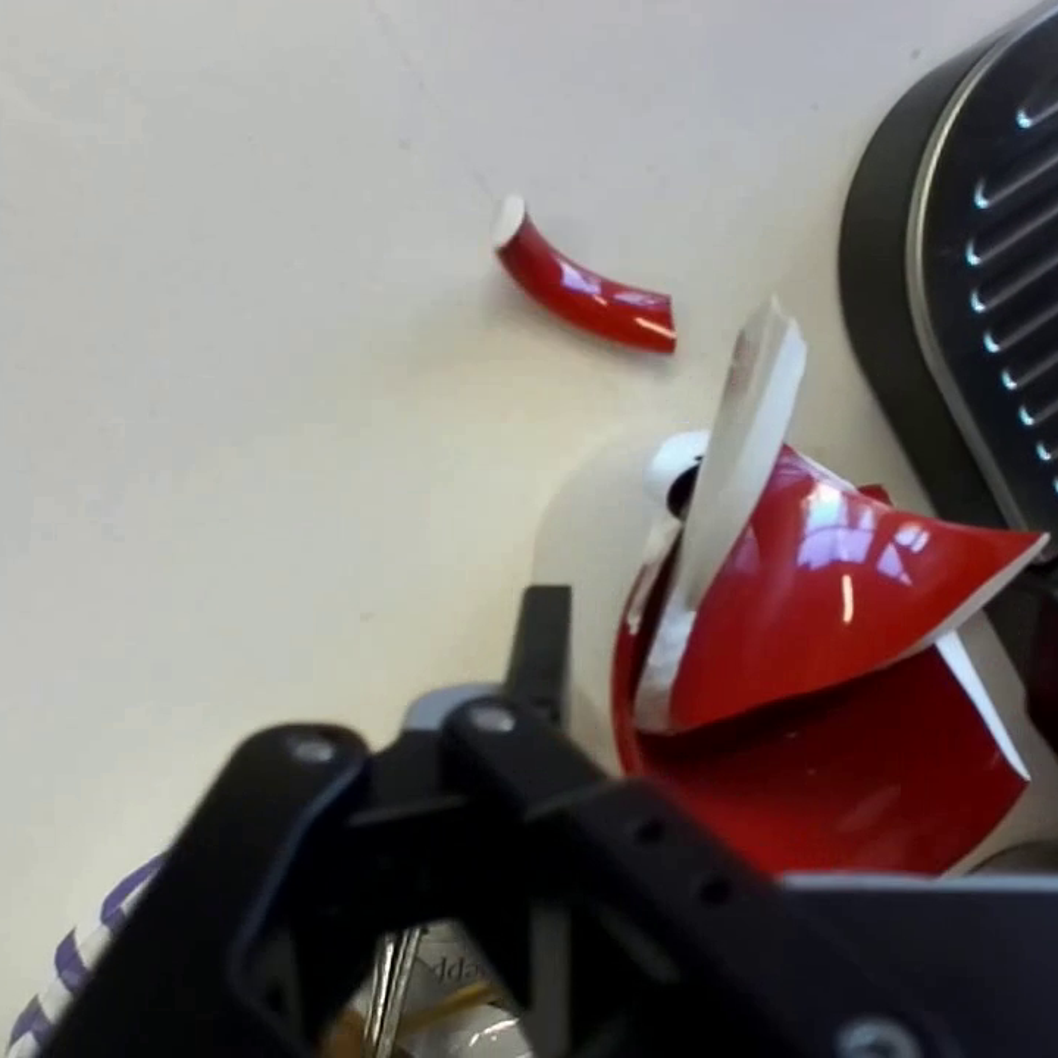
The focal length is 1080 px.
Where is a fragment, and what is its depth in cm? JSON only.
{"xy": [584, 301], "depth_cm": 27.5}
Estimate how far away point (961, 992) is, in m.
0.083
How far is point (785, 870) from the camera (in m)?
0.202
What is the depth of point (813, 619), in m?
0.208
